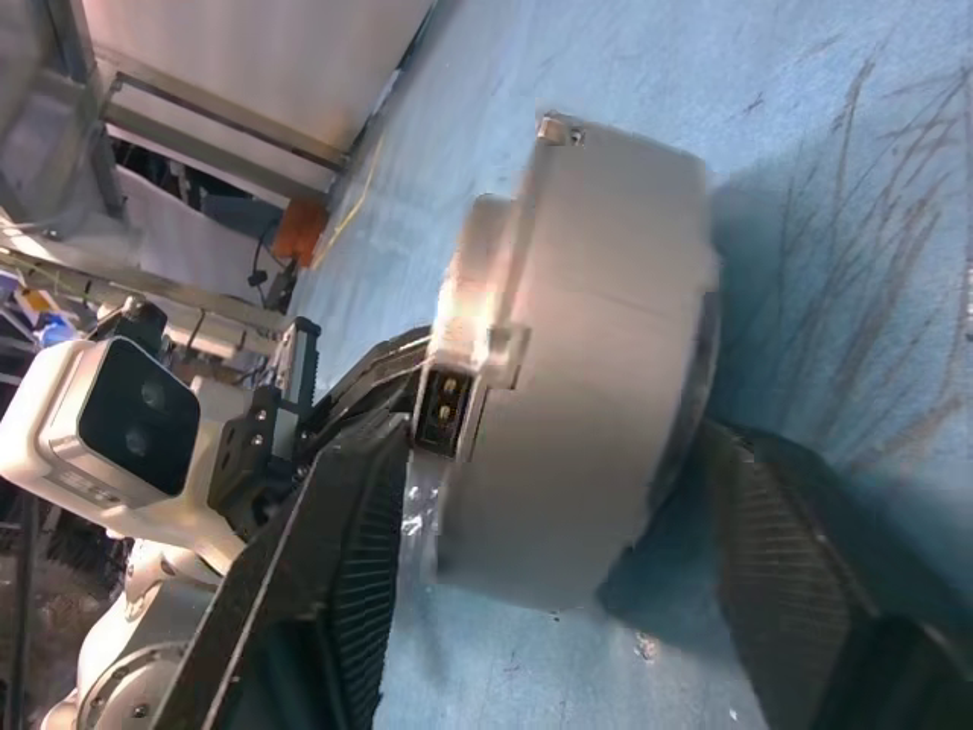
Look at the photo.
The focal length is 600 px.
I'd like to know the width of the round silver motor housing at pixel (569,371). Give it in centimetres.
Maybe 4.4 centimetres.
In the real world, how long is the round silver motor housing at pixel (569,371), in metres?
It comes to about 0.087 metres.
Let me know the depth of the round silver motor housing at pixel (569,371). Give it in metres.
Roughly 0.086 metres.
